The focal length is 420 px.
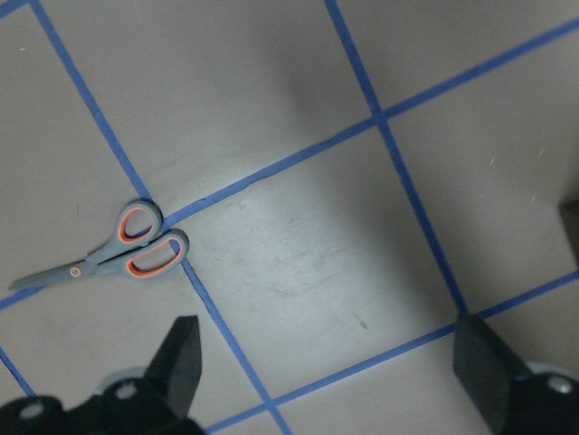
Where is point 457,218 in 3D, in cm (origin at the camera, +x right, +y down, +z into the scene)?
(16.3, 0.3, 42.9)

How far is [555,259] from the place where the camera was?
43.8 centimetres

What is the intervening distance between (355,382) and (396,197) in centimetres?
21.5

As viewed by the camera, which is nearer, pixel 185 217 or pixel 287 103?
pixel 287 103

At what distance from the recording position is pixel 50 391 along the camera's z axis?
0.48 meters

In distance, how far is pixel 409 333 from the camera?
0.46 m

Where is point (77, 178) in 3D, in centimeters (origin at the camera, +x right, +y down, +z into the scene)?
(-22.1, -3.8, 42.6)

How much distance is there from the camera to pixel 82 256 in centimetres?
44.5

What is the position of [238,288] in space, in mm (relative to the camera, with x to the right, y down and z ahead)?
(-62, 77, 450)

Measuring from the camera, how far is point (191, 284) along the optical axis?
0.45 meters

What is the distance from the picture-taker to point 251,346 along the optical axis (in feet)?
1.53

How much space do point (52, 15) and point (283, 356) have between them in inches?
16.10

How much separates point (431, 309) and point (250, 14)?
34.7cm

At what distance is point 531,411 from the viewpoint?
9.5 centimetres

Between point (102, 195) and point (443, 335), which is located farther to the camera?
point (443, 335)

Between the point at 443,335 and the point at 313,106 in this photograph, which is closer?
the point at 313,106

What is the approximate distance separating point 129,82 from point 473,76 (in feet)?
1.07

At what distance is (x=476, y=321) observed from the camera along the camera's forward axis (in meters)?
0.13

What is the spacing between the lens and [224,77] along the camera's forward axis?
401mm

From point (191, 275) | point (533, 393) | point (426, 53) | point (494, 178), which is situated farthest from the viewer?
point (191, 275)

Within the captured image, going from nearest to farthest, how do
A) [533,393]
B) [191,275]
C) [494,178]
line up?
1. [533,393]
2. [494,178]
3. [191,275]

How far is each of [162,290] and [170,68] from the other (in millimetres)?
226

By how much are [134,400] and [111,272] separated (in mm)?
387
